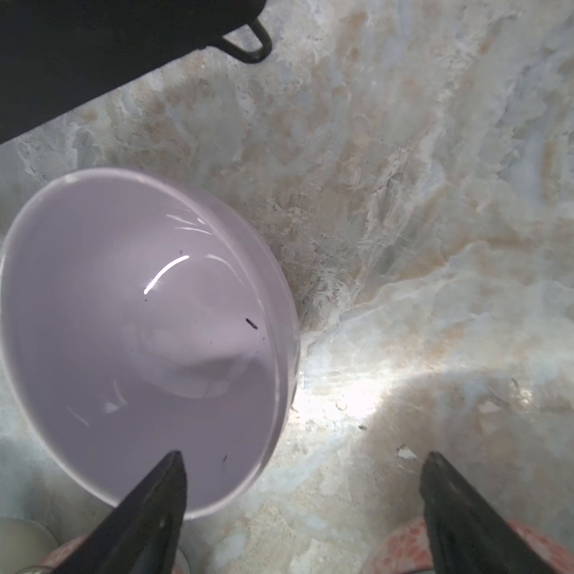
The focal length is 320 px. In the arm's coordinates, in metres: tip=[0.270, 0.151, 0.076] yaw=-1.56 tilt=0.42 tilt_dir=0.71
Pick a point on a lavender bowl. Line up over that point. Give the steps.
Lavender bowl: pixel (150, 321)
Spot straight below the gripper: (347, 377)
Error right in the picture ≈ -0.106 m
Error up in the picture ≈ 0.020 m
Picture right, in the arm's axes = (cos(yaw), sin(yaw)) = (cos(-1.56), sin(-1.56)) = (0.011, -1.000)
Picture up, in the arm's axes = (-sin(yaw), cos(yaw)) = (1.000, 0.011)
Move = error right × picture right + error up × picture up = -0.106 × (0.011, -1.000) + 0.020 × (1.000, 0.011) = (0.019, 0.106) m
Goal = tip + move = (0.270, 0.151) + (0.019, 0.106) = (0.289, 0.257) m
Length of the move = √(0.019² + 0.106²) = 0.108 m
Lined up before the move (within 0.02 m)? 0.108 ≥ 0.02, so no
